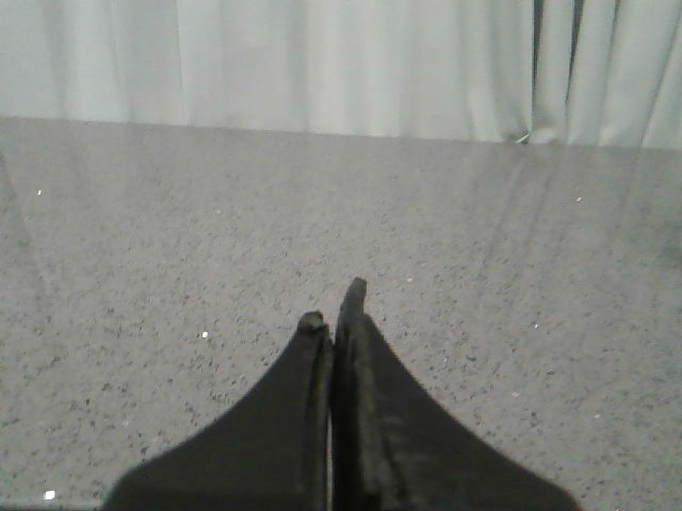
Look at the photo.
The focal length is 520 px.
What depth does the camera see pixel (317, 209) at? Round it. 54 centimetres
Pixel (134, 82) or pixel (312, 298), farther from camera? pixel (134, 82)
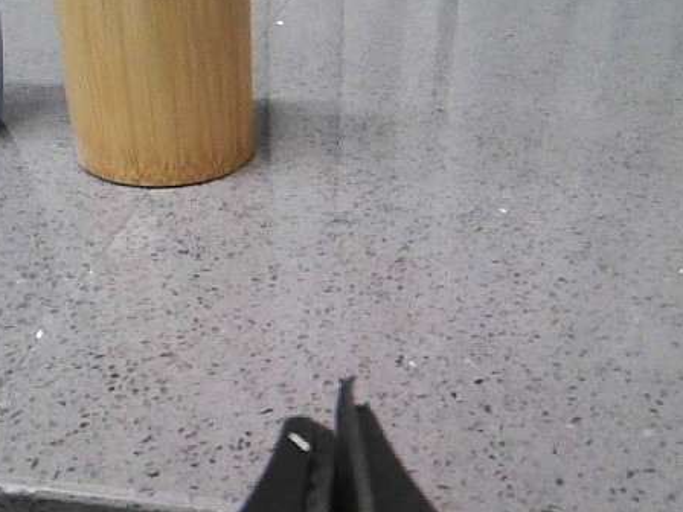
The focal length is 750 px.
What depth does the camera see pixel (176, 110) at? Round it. 30 centimetres
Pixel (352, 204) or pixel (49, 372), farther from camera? pixel (352, 204)
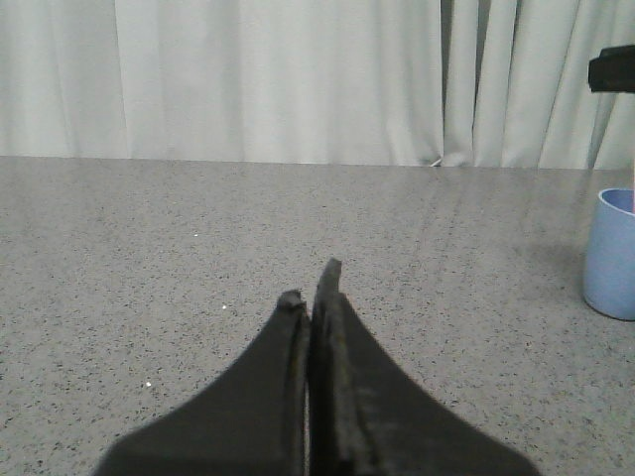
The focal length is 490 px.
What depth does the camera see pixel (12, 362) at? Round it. 36 centimetres
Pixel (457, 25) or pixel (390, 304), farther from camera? pixel (457, 25)
